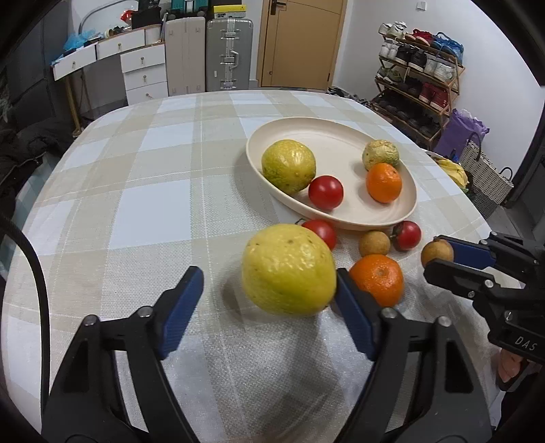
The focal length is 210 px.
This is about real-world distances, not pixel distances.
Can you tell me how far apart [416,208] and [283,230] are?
7.95 inches

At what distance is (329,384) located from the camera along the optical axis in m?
0.092

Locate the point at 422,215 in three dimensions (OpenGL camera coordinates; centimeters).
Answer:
(18.8, -0.1, -20.2)

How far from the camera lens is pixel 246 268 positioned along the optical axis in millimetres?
102

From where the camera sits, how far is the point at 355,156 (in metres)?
0.256

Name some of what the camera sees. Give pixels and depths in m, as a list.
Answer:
- brown fruit (437,254): 0.104 m
- large yellow citrus (290,269): 0.093 m

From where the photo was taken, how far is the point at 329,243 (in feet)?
0.458

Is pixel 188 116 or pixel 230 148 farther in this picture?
pixel 188 116

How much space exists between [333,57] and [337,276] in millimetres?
2708

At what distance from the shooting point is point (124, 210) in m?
0.166

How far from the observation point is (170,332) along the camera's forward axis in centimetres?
6.5

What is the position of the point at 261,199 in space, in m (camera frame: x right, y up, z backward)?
(-0.005, 0.014, -0.192)

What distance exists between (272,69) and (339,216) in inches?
89.09

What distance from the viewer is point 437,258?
0.326ft

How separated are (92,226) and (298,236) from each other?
0.186 m

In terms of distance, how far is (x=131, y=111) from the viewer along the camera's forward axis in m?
0.333

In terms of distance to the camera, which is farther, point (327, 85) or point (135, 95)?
point (327, 85)

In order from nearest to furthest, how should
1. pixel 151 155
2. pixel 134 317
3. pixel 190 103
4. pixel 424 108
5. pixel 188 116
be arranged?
1. pixel 134 317
2. pixel 151 155
3. pixel 188 116
4. pixel 190 103
5. pixel 424 108
